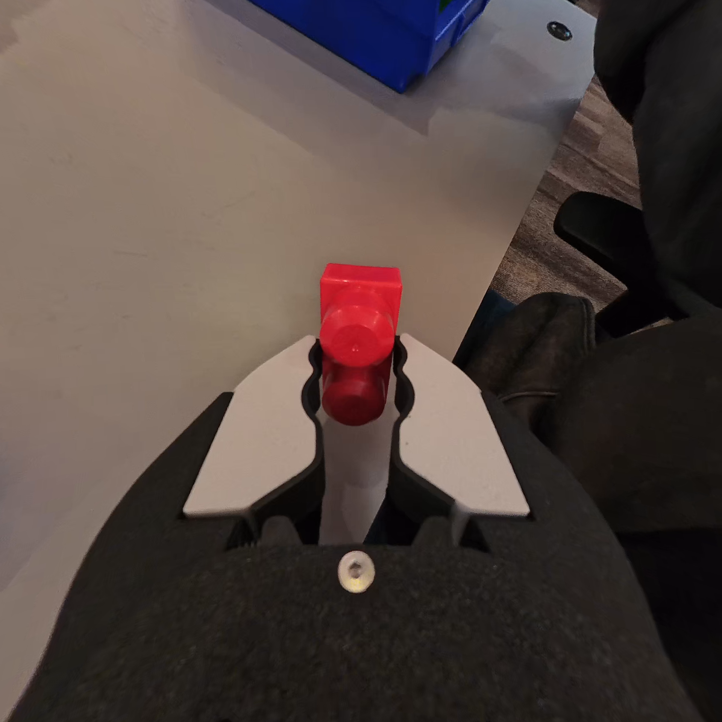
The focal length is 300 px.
depth to the dark chair near (609, 242) (centimetres) ... 31.9
deeper of the red two-stud block near (357, 340) and the spot at (475, 113) ... spot at (475, 113)
nearest pick (the blue bin near (375, 43), the pale table near (156, 195)) ... pale table
